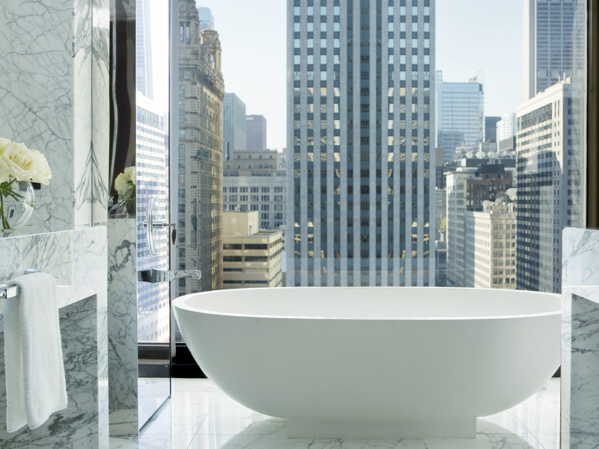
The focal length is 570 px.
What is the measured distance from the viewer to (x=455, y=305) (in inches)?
129

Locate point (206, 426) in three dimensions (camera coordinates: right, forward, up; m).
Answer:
(-0.46, 2.87, -1.01)

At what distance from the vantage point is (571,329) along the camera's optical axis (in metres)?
2.20

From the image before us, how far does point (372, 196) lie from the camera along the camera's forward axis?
378 centimetres

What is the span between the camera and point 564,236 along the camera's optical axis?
89.8 inches

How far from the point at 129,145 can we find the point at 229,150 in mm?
1102

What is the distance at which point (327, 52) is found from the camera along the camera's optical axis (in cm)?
374

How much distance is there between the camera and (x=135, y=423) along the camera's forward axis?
2793mm

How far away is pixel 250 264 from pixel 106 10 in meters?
1.78

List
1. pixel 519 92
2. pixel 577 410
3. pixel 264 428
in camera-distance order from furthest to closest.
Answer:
pixel 519 92
pixel 264 428
pixel 577 410

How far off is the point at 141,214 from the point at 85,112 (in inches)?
23.0

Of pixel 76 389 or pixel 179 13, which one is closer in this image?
pixel 76 389

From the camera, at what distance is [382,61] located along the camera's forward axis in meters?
3.74

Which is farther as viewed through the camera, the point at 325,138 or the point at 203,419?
the point at 325,138

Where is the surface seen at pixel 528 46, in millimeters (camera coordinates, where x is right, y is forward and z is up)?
(1455, 3586, 1132)

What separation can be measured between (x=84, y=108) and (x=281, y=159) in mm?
1526

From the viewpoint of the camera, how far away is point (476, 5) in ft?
11.9

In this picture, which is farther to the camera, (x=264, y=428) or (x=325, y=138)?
(x=325, y=138)

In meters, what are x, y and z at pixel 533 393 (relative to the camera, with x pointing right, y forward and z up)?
(1.04, 2.48, -0.75)

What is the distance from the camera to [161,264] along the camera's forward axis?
308 cm

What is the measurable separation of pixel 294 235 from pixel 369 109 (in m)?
0.97

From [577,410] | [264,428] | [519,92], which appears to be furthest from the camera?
[519,92]

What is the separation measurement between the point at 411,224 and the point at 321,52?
1.27 m
